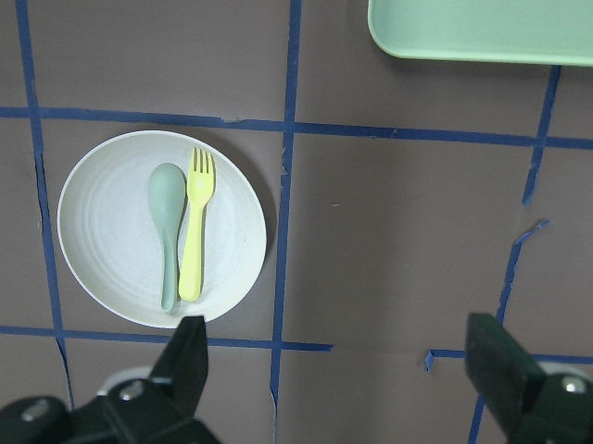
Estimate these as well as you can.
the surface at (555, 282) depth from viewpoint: 45.5cm
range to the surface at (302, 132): 41.0cm
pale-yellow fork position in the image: (195, 232)
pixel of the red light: Not in frame
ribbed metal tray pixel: Not visible
